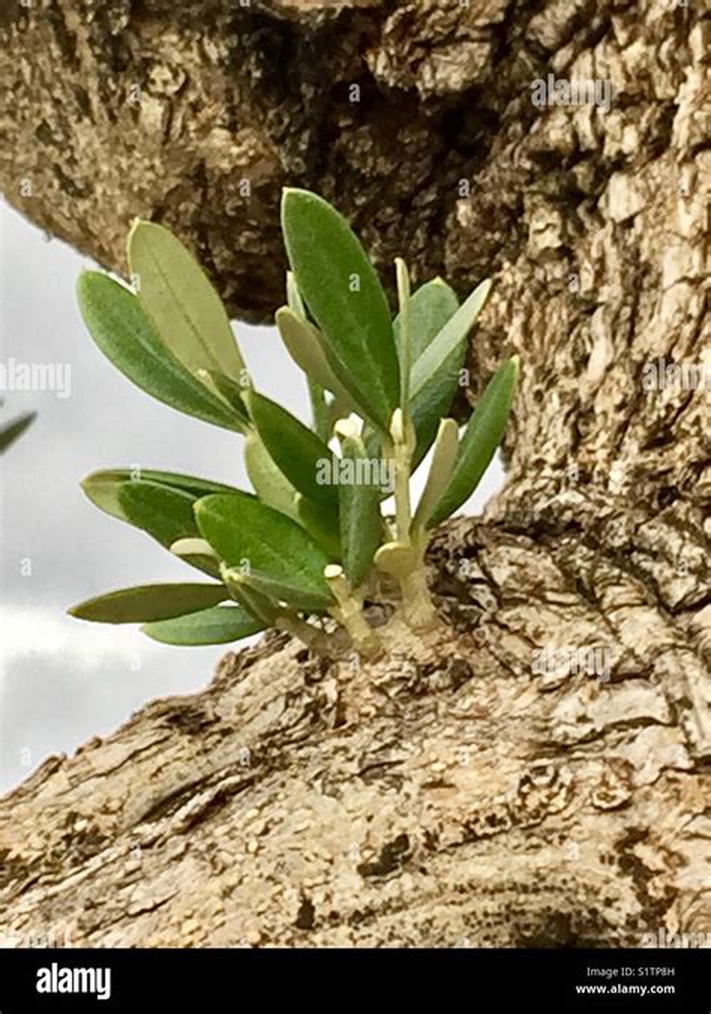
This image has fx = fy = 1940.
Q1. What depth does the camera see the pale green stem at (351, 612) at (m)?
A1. 0.332 m

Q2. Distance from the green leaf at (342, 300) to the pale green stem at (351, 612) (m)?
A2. 0.053 m

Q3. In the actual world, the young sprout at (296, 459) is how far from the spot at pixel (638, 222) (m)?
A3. 0.092 m

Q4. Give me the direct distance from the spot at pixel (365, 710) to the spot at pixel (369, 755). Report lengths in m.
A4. 0.012 m

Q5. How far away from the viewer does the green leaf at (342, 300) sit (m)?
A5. 0.329 m

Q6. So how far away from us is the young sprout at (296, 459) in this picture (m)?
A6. 0.329 m

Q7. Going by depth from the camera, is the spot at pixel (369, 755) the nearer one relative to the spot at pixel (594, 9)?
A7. Yes

